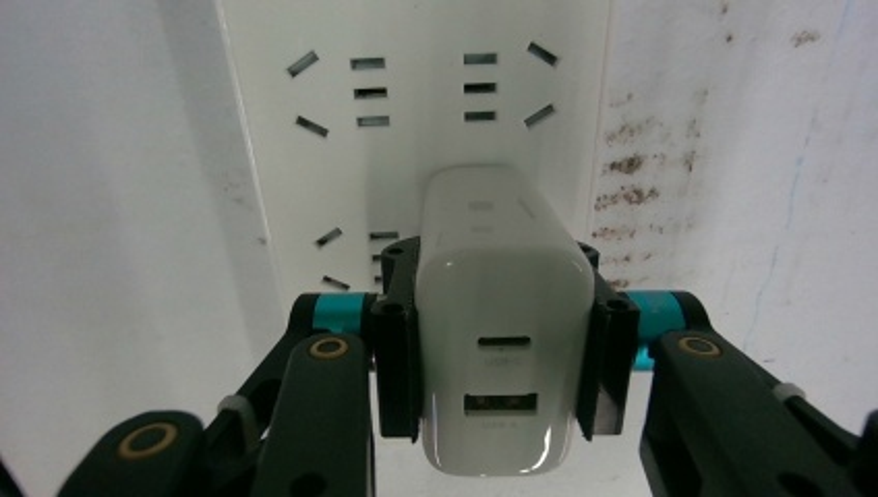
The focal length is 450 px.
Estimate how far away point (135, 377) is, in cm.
16.6
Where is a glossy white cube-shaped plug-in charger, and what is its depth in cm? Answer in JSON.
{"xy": [504, 288], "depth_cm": 7.1}
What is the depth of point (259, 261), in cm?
14.9
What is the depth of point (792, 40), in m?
0.131
